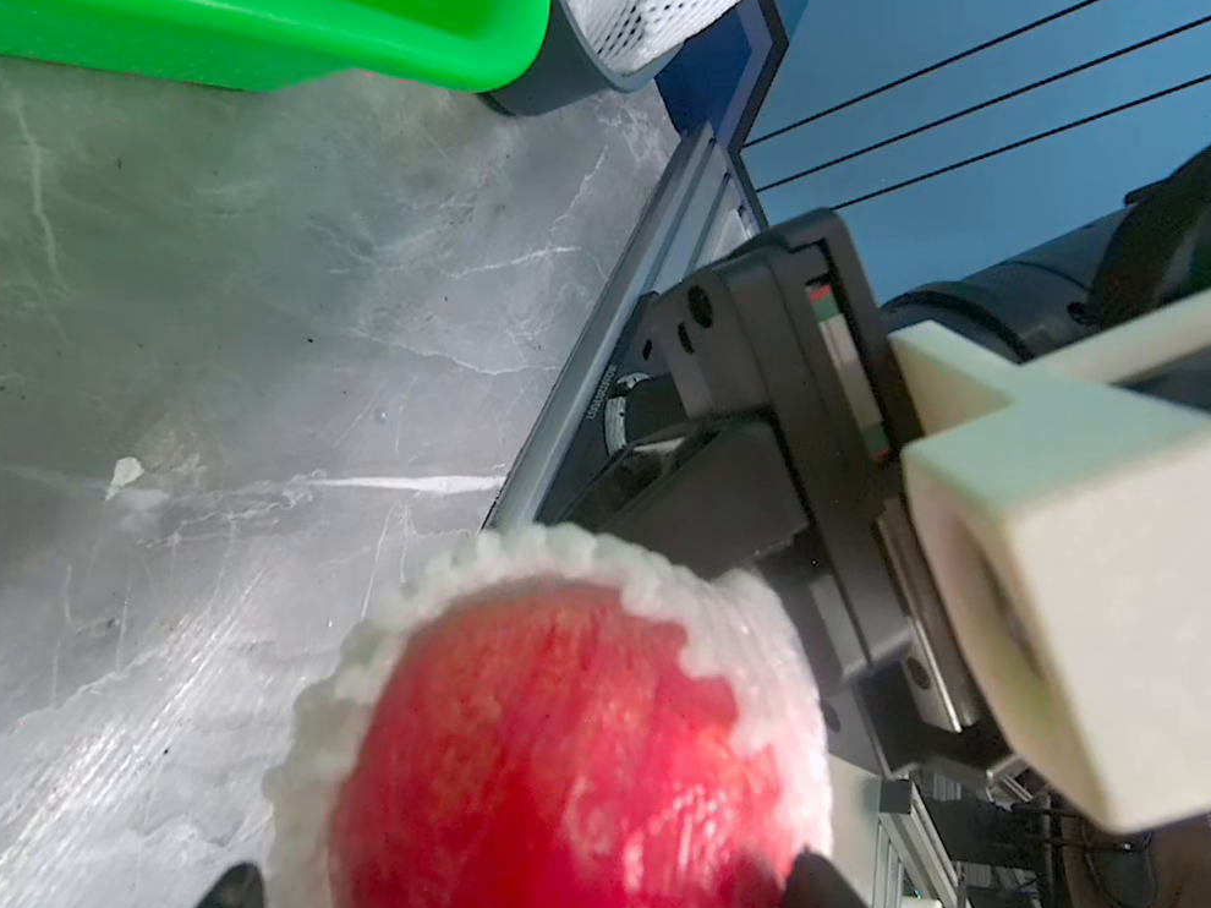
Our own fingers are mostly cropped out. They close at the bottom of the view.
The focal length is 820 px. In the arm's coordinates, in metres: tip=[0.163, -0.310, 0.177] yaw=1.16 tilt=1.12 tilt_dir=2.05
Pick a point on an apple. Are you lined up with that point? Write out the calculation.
Apple: pixel (552, 863)
Going straight down, the gripper lands at: (531, 902)
Gap right in the image ≈ -0.004 m
Gap up in the image ≈ 0.005 m
Image right, in the arm's axes = (cos(yaw), sin(yaw)) = (cos(1.16), sin(1.16)) = (0.399, 0.917)
Image up, in the arm's axes = (-sin(yaw), cos(yaw)) = (-0.917, 0.399)
Move = gap right × image right + gap up × image up = -0.004 × (0.399, 0.917) + 0.005 × (-0.917, 0.399) = (-0.006, -0.002) m
New position = tip + move = (0.163, -0.310) + (-0.006, -0.002) = (0.157, -0.312) m
Distance to move = √((-0.006)² + (-0.002)²) = 0.006 m
Lined up (within 0.02 m)? 0.006 < 0.02, so yes
